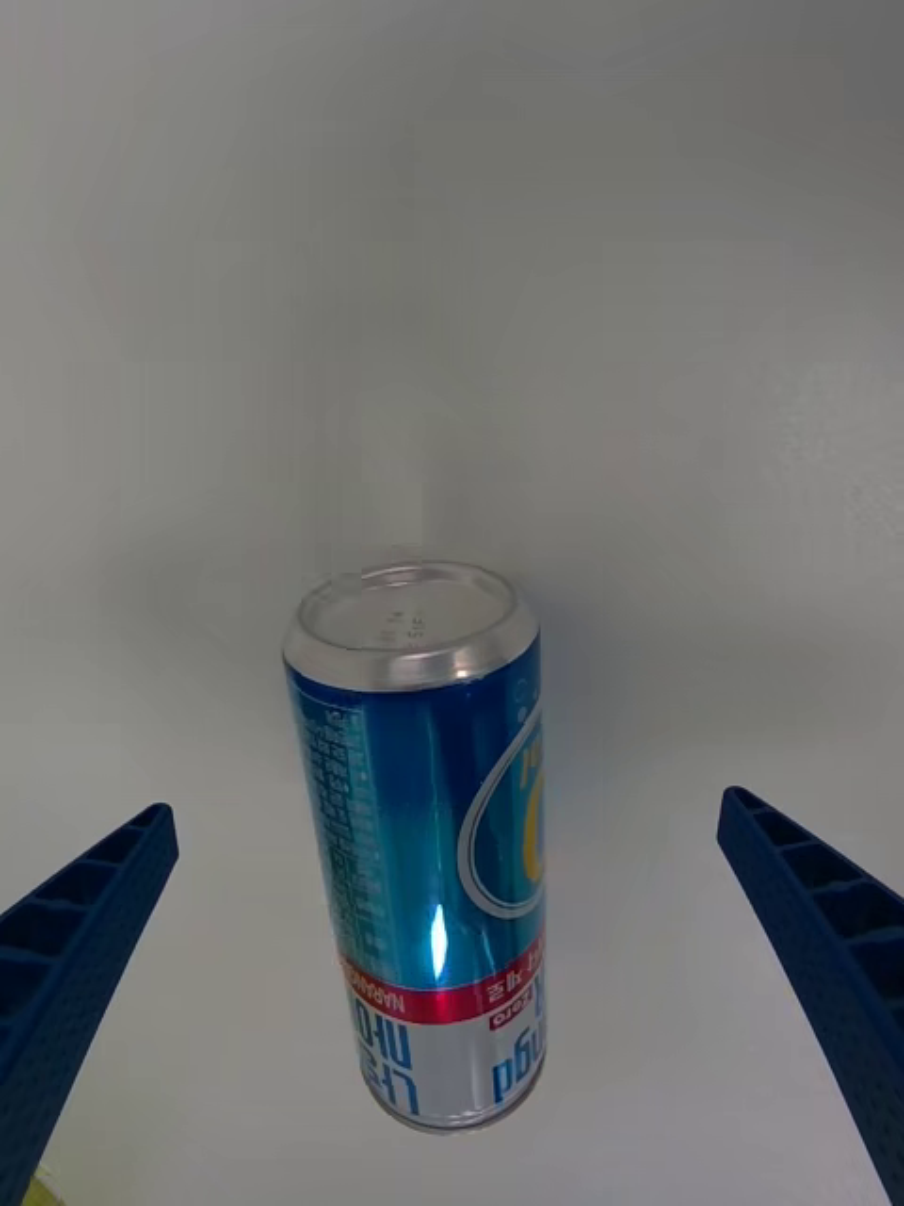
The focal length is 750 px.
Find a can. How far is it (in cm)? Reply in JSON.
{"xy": [419, 726], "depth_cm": 13.3}
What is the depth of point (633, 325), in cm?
14.0
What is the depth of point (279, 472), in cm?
17.4
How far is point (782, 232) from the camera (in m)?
0.127
